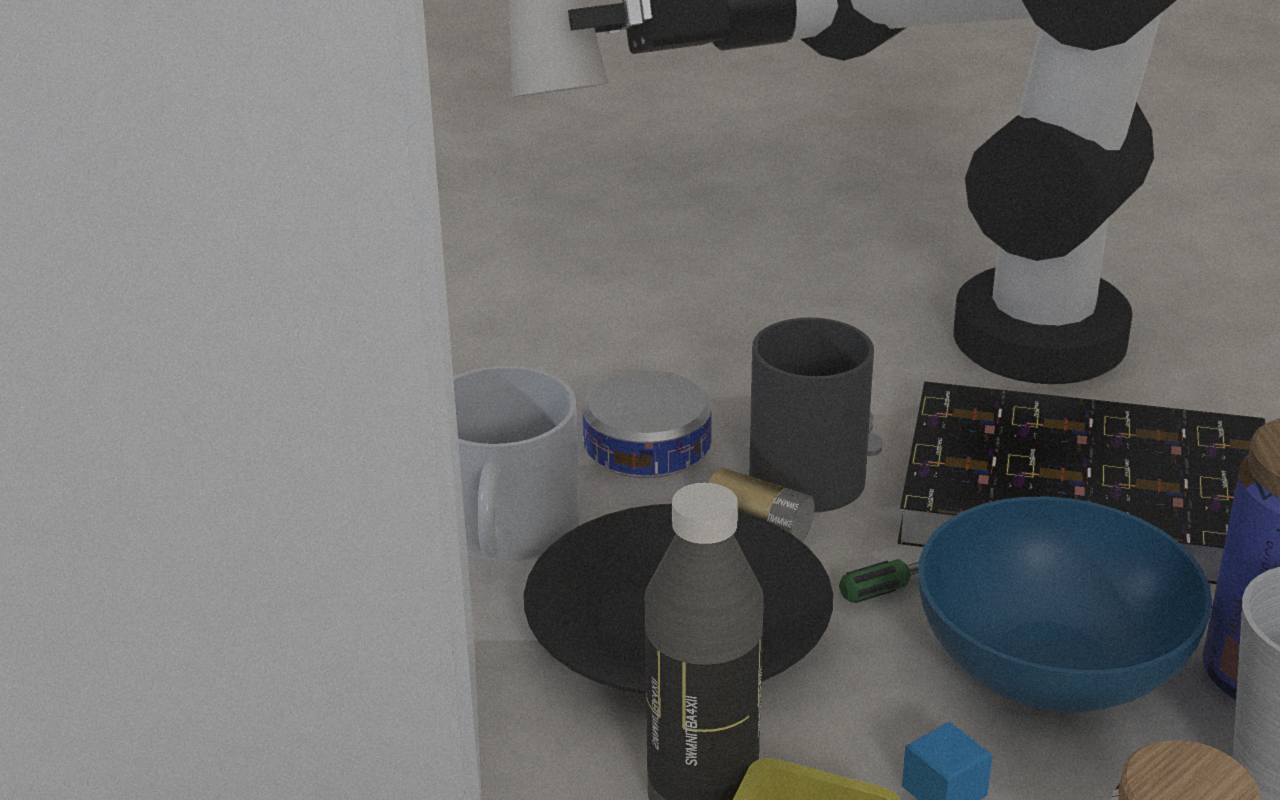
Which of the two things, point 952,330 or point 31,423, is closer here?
point 31,423

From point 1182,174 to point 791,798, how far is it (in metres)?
0.85

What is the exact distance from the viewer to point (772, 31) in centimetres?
142.2

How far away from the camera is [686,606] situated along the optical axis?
0.82m

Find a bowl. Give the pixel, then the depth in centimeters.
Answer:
[1062,601], 102.6 centimeters

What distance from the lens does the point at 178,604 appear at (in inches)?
30.87

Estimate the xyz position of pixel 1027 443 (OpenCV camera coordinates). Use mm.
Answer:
(246, 28, 1132)

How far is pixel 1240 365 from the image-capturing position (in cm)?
126.2

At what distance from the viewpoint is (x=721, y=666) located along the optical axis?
2.733ft

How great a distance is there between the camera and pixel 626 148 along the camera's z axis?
5.230ft

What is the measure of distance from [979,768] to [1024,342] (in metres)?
0.42

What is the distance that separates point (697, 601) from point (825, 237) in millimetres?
671

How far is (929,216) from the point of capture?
147.0 centimetres

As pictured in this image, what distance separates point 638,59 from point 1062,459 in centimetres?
80.6

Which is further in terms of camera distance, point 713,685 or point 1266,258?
point 1266,258

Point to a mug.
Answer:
(811, 412)

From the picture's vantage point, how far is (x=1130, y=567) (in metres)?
1.01

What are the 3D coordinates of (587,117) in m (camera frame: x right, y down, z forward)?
(-0.049, -0.263, 1.655)

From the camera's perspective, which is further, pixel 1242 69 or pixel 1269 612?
pixel 1242 69
